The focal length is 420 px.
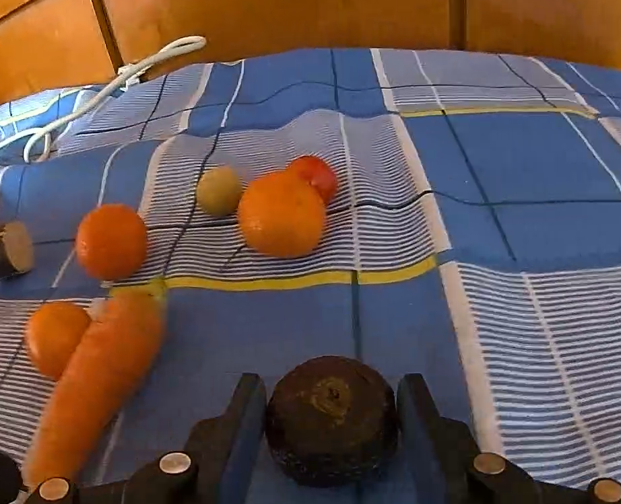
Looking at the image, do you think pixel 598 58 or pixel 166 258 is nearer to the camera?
pixel 166 258

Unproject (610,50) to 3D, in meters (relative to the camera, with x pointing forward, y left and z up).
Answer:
(0.368, -0.366, 0.259)

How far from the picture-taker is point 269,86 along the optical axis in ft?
1.132

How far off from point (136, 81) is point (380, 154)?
330 millimetres

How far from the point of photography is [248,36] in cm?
40.6

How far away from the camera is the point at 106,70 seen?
42.4 cm

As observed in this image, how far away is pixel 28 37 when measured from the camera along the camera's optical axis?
1.248 feet

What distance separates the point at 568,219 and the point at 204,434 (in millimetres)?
197

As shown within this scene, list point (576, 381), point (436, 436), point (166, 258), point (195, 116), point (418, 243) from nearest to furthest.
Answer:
point (436, 436)
point (576, 381)
point (418, 243)
point (166, 258)
point (195, 116)

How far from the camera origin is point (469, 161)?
231mm

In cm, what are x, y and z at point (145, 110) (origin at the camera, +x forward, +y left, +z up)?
(35.6, 15.7, 13.6)

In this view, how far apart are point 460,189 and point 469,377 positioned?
117 mm

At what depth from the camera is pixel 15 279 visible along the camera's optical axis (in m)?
0.215

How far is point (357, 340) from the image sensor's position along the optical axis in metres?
0.154

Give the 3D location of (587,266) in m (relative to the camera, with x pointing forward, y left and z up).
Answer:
(0.162, -0.129, -0.005)

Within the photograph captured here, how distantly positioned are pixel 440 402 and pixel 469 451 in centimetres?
4.6

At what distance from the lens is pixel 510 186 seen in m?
0.210

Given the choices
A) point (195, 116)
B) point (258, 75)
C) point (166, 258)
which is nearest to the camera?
point (166, 258)

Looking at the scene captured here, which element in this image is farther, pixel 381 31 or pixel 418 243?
pixel 381 31

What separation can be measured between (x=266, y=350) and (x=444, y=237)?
9.2cm

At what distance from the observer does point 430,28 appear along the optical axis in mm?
390

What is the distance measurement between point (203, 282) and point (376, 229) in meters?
0.086

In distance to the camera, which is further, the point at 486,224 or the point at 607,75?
the point at 607,75
